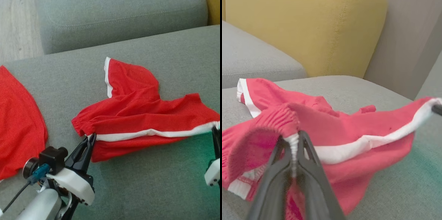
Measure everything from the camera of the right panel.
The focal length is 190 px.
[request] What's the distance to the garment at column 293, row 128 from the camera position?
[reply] 9.4 centimeters
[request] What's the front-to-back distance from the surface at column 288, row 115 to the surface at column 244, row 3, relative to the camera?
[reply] 98.3 centimeters
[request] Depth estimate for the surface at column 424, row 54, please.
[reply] 87.4 centimeters
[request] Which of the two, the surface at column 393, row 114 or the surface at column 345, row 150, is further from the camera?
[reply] The surface at column 393, row 114
